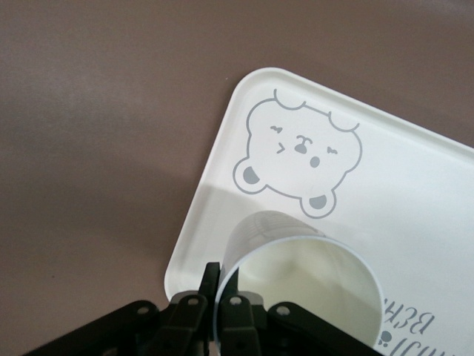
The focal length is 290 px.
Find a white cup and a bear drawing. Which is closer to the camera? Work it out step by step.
White cup: pixel (311, 285), depth ≈ 19.0 cm
Bear drawing: pixel (296, 159), depth ≈ 24.6 cm
Comparison: 19.0 < 24.6
Answer: white cup
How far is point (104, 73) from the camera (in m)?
0.24
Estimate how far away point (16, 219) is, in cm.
24.7
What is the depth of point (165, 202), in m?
0.25
